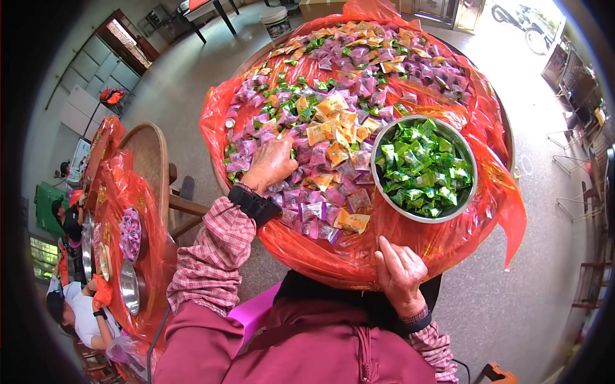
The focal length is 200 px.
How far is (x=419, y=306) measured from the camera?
27.3 cm

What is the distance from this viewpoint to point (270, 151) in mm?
331

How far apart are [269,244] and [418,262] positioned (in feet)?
0.855

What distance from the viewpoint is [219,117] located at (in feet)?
1.502

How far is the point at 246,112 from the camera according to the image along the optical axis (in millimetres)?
490

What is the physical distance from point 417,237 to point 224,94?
60.1 cm

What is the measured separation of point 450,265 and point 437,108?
0.372m

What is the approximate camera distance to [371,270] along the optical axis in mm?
309

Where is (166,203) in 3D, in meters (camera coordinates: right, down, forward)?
(-0.491, 0.030, 0.476)

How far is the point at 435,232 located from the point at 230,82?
655mm

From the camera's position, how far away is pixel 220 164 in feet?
1.407

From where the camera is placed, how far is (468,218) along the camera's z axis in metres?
0.307

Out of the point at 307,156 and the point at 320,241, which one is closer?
the point at 320,241

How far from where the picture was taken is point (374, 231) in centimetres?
35.9

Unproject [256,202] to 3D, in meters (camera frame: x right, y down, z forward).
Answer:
(-0.100, 0.013, 0.285)

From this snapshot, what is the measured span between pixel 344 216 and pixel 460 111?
1.325 feet

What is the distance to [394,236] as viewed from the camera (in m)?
0.349

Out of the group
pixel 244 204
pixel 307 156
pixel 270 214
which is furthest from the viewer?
pixel 307 156

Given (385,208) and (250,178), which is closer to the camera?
(250,178)

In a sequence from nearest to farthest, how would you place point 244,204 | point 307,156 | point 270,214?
point 244,204 < point 270,214 < point 307,156

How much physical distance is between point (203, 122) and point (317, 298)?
0.511 m

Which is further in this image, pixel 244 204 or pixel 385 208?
pixel 385 208

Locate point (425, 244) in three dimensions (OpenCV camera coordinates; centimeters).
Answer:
(18.8, 9.2, 31.4)
